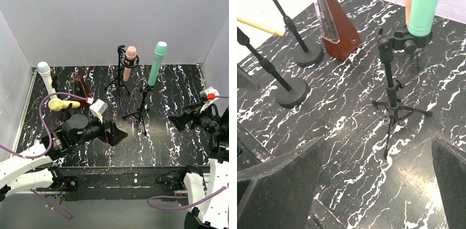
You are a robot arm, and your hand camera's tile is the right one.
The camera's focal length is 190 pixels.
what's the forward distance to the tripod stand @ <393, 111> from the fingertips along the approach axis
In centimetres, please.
19.1 centimetres.
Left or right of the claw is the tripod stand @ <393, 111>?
Right.
